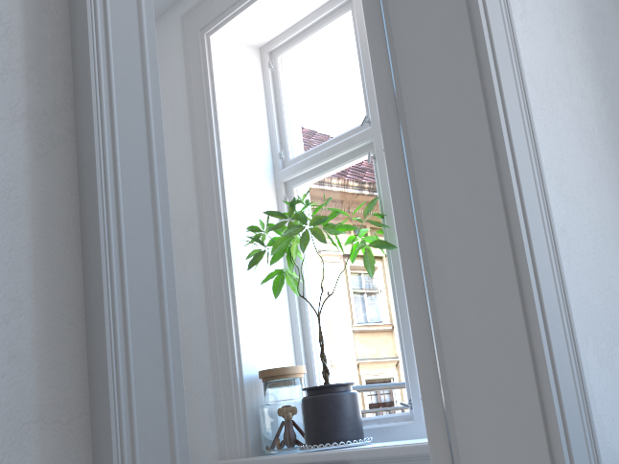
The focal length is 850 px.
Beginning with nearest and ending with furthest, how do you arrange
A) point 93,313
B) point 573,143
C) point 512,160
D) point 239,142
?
point 93,313 → point 512,160 → point 573,143 → point 239,142

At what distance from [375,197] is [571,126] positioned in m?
1.57

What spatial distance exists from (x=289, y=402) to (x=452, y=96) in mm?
2003

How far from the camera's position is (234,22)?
383cm

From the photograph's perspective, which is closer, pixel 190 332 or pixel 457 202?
pixel 457 202

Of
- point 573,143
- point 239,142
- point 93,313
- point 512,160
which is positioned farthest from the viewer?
point 239,142

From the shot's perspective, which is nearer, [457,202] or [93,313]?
[93,313]

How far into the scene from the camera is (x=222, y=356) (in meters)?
3.66

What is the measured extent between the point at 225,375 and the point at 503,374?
87.0 inches

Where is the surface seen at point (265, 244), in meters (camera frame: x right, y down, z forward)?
(-0.20, 0.06, 3.84)

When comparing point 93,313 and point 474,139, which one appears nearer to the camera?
point 93,313

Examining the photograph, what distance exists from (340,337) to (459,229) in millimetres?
2040

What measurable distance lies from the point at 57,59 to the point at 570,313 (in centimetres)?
103

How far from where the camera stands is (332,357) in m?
3.69

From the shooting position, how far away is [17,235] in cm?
99

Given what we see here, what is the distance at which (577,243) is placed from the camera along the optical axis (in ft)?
5.80

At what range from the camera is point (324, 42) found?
3842 mm

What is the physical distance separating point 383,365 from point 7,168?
2606 millimetres

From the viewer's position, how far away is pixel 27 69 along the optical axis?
1053mm

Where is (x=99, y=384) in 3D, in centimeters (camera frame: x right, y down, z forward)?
(-24, 18, 98)

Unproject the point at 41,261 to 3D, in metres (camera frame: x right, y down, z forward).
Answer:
(-0.32, 0.03, 1.00)

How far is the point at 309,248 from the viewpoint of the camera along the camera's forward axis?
3.85 meters

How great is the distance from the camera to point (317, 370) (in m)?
3.75
